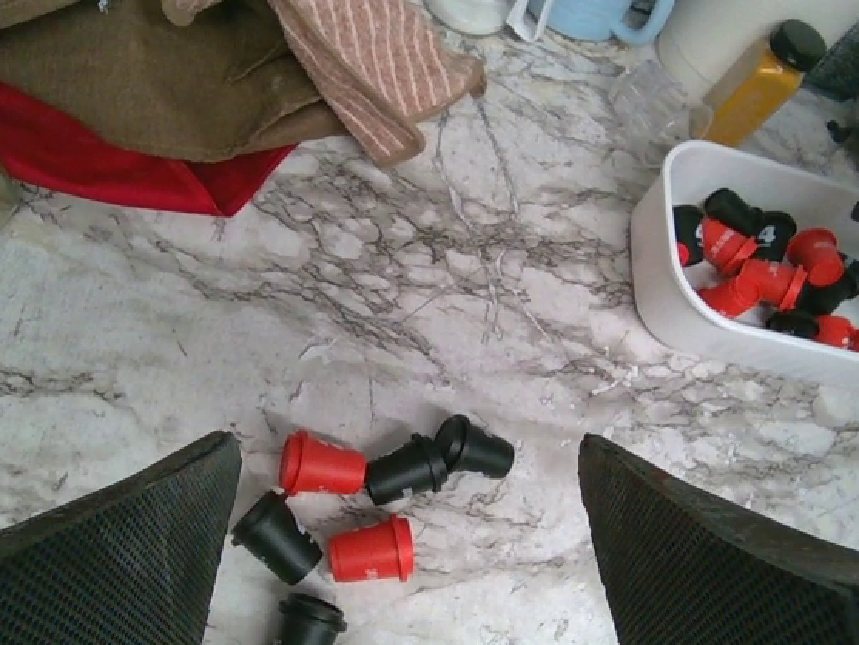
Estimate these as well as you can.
If a plan requires the black coffee capsule seen at <270, 533> to be right of the gripper in the camera view, is that requirement met? Format: JSON
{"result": "no"}
A puck slides from the red cloth seen at <40, 145> horizontally toward the right border of the image. Will it go over the image's central vertical line? Format: JSON
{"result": "yes"}
After a top-bottom mirror of this image, would the part of the red cloth seen at <40, 145> sit in the right or left half? Format: JSON
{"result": "left"}
